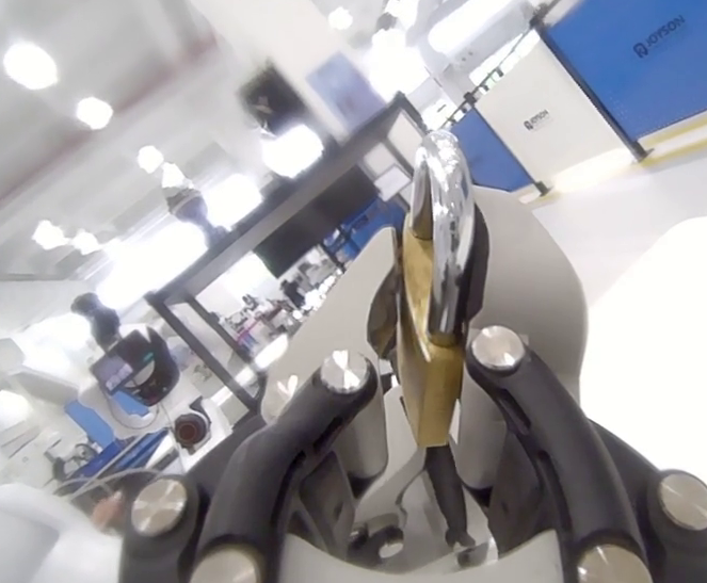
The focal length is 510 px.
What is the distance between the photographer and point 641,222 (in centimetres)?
229.1

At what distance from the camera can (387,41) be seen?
19.350 feet

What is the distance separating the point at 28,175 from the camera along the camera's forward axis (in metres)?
5.366

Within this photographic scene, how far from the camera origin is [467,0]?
564.3cm

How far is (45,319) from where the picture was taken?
6.093 meters

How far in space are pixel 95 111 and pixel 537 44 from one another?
13.812ft

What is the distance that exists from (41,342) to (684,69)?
6316mm

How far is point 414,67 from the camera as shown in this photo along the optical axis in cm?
583.9

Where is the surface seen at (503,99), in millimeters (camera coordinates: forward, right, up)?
(3642, 1121, 1446)

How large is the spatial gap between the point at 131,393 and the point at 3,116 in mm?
3455

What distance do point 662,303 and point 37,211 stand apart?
6.278 meters

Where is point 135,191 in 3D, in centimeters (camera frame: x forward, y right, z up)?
(608.6, -241.5, 113.3)

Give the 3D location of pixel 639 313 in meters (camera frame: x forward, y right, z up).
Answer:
(0.548, 0.326, -0.028)

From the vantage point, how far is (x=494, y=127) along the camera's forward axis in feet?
13.202

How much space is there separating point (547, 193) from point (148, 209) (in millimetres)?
4521

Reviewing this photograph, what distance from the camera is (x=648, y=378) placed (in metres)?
0.453

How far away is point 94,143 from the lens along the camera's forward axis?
17.716 ft

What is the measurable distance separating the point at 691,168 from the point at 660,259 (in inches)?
85.91
